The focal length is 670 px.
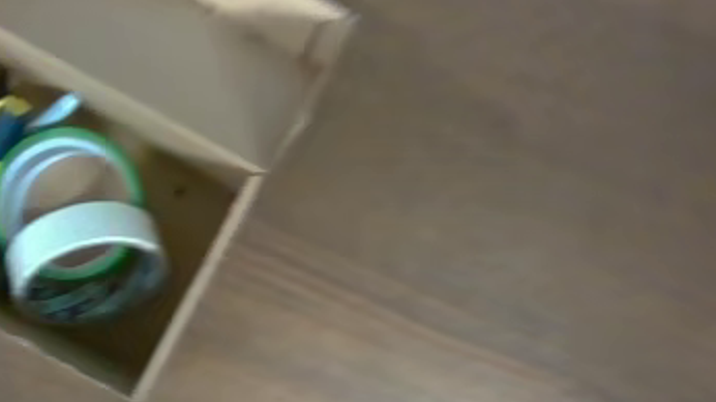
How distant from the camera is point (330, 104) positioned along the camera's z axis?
46.5 cm

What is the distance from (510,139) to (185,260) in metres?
0.24

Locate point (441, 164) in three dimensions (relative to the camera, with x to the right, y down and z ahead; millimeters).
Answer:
(54, -24, 476)

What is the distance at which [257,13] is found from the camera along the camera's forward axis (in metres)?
0.44

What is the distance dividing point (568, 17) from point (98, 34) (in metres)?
0.32

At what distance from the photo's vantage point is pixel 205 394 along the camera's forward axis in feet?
1.39

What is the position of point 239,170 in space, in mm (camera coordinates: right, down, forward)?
(-66, -17, 369)

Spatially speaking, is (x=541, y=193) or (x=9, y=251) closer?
(x=9, y=251)

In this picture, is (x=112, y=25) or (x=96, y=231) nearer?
(x=96, y=231)

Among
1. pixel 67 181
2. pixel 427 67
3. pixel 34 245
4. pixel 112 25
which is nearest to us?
pixel 34 245

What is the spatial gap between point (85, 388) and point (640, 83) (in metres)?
0.43

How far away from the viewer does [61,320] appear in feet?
1.26

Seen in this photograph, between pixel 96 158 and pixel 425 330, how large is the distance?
0.807 feet

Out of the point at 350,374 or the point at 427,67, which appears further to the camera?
the point at 427,67

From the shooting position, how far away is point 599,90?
19.93 inches

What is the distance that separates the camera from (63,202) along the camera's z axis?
0.42 metres

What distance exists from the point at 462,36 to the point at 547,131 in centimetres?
8.8

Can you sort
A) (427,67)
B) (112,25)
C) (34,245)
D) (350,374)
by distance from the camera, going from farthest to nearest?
(427,67) → (350,374) → (112,25) → (34,245)

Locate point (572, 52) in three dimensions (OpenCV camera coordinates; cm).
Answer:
(14.5, -10.2, 50.6)

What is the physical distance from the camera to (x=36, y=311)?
14.49 inches

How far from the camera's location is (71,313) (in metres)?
0.39

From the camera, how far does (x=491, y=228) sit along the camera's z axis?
47.7 centimetres

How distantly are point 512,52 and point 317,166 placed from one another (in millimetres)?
158
